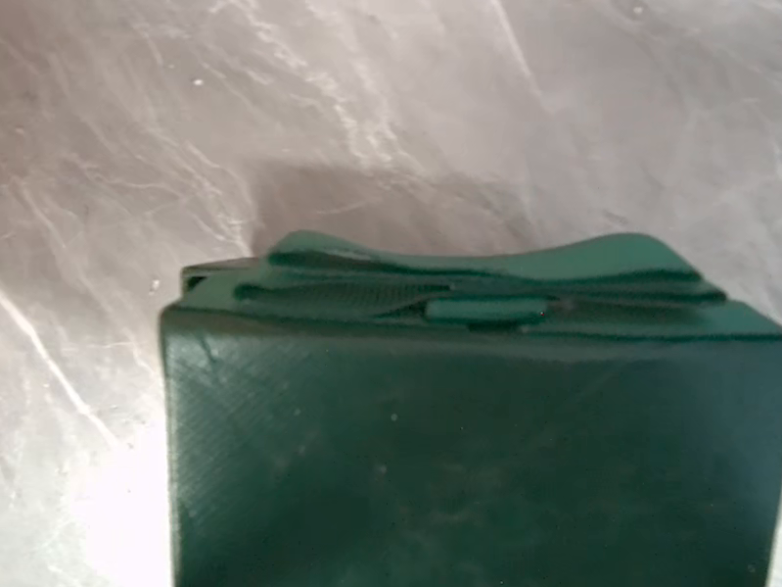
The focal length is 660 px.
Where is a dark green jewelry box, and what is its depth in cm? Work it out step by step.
Location: (483, 448)
Edges: (177, 545), (770, 545)
Apparent size = 770 - 177 = 593 px
True size ≈ 8.0 cm
Distance from the camera = focal length × true size / apparent size = 660 × 8.0 / 593 = 8.9 cm
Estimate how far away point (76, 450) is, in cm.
18.6
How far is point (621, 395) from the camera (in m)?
0.086
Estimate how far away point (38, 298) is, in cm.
18.4
